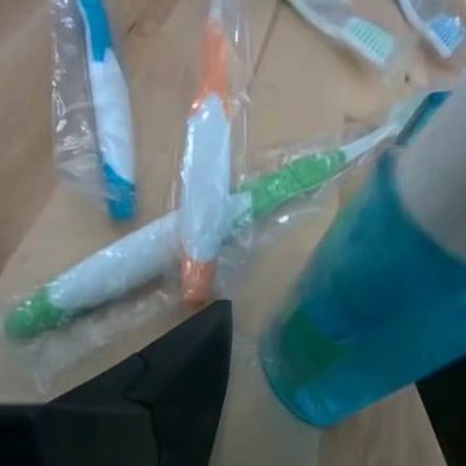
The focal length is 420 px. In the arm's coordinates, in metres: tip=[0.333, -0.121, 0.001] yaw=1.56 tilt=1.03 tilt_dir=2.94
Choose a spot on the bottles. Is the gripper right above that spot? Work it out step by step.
Bottles: at (386, 285)
Going straight down, the gripper lands at: (323, 309)
Error right in the image ≈ -0.009 m, after correcting for the viewing angle (in raw pixels, the point is right of the landing spot)
Error up in the image ≈ -0.019 m, after correcting for the viewing angle (in raw pixels, the point is above the landing spot)
Image right, in the arm's axes = (cos(yaw), sin(yaw)) = (cos(1.56), sin(1.56)) = (0.011, 1.000)
Image up, in the arm's axes = (-sin(yaw), cos(yaw)) = (-1.000, 0.011)
Move = error right × image right + error up × image up = -0.009 × (0.011, 1.000) + (-0.019) × (-1.000, 0.011) = (0.019, -0.009) m
New position = tip + move = (0.333, -0.121) + (0.019, -0.009) = (0.352, -0.130) m
Length of the move = √(0.019² + (-0.009)²) = 0.021 m
Lined up (within 0.02 m)? 0.021 ≥ 0.02, so no
